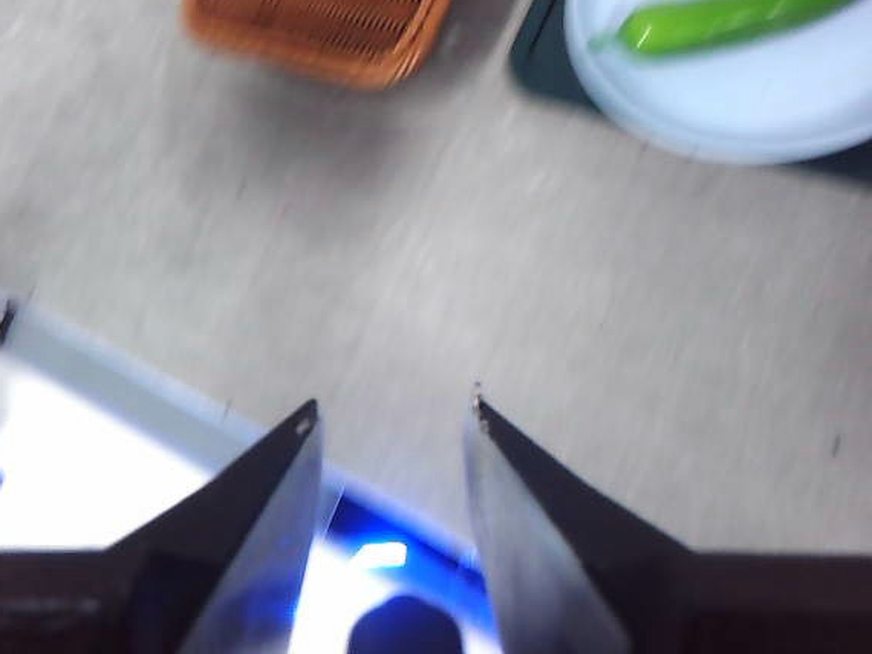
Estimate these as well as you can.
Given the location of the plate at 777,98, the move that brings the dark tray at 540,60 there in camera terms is 11.0 centimetres to the right, 4.0 centimetres down and 6.1 centimetres back.
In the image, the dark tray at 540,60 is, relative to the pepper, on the left.
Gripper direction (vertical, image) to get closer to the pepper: up.
